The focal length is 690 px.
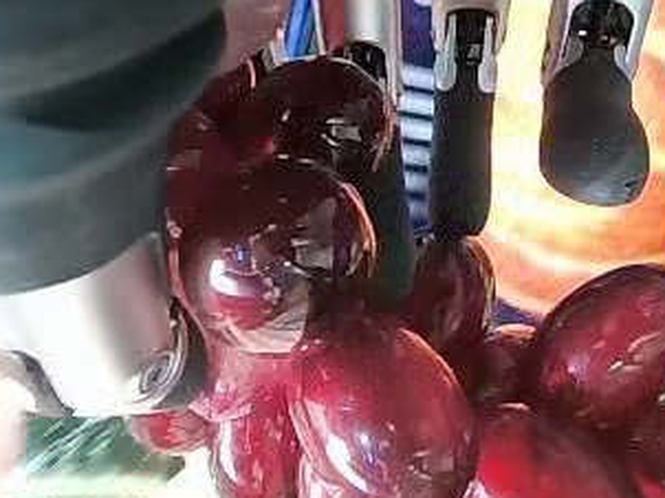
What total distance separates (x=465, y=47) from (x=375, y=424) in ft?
0.28

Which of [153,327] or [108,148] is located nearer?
[108,148]

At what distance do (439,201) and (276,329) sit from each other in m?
0.08

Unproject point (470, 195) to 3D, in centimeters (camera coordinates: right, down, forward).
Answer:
(3.0, -1.2, 14.8)

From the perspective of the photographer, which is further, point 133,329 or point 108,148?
point 133,329

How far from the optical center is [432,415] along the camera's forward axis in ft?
0.26

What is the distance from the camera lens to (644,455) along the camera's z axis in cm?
9.0

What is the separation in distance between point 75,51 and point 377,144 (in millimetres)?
65

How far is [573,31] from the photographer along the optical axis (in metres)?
0.12

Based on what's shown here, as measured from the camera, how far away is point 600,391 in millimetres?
91

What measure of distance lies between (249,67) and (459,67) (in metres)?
0.05

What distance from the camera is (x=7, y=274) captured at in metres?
0.07

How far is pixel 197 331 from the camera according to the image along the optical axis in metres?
0.09

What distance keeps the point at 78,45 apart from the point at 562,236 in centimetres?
27.4

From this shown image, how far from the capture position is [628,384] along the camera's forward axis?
9.0 centimetres

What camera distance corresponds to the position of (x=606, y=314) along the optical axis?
93mm

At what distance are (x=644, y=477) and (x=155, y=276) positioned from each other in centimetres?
6.7

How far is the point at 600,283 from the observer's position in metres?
0.10

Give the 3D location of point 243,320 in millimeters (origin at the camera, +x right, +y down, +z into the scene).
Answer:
(-10, 8, 82)

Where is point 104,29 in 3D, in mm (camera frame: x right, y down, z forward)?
(-16, -15, 51)
